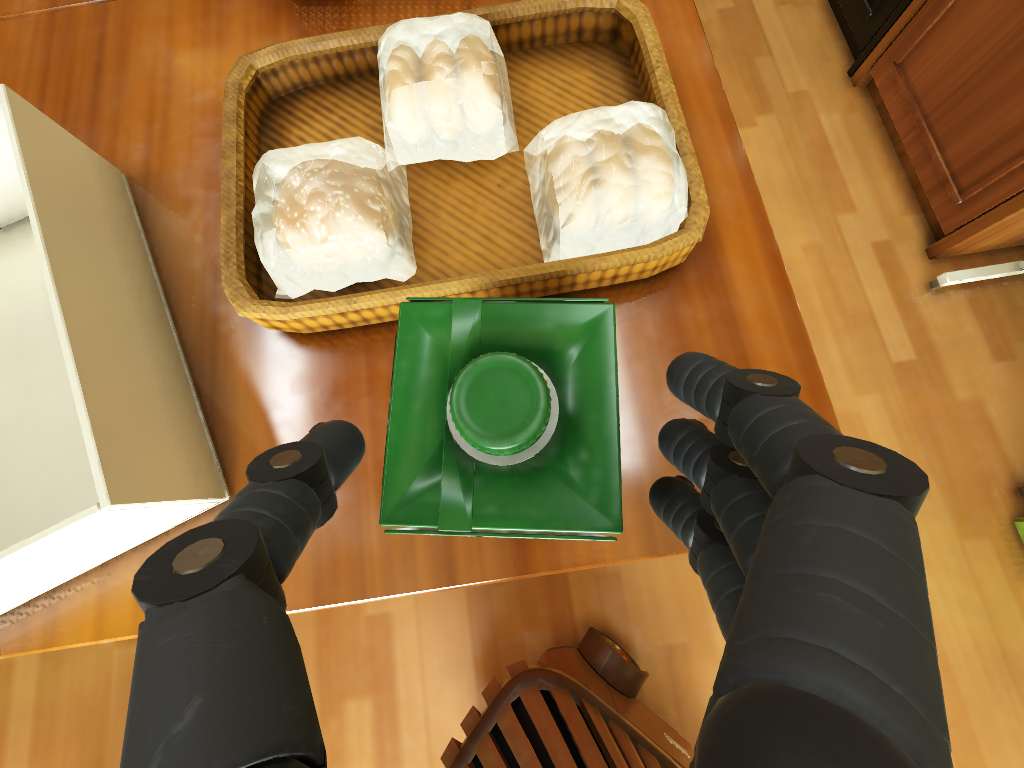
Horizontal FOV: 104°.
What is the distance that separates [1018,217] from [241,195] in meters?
1.596

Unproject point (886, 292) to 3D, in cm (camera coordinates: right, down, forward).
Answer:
(105.2, -25.7, 112.6)

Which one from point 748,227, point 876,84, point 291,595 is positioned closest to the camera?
point 291,595

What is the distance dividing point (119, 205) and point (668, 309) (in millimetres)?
519

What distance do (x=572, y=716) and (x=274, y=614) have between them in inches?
31.20

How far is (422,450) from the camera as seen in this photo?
0.113 m

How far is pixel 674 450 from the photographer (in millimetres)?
123

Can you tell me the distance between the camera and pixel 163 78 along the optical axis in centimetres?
44.1

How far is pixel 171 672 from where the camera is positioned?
59 mm

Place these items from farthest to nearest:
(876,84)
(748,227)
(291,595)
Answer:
(876,84) > (748,227) > (291,595)

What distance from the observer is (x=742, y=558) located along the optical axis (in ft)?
0.287

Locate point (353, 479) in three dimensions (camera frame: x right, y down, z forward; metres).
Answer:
(-0.131, 0.079, 0.332)

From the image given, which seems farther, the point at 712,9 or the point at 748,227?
the point at 712,9

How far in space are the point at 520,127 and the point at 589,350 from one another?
37.2cm

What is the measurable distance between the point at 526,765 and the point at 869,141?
183.4cm

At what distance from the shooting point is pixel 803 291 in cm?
113.8

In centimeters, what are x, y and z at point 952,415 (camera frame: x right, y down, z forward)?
(114.6, 8.2, 104.3)

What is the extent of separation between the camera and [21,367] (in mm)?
363

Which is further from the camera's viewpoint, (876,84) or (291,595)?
(876,84)

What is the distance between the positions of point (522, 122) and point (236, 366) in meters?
0.357

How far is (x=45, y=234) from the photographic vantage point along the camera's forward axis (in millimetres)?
285

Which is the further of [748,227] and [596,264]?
[748,227]

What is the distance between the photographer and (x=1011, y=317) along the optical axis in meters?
1.094
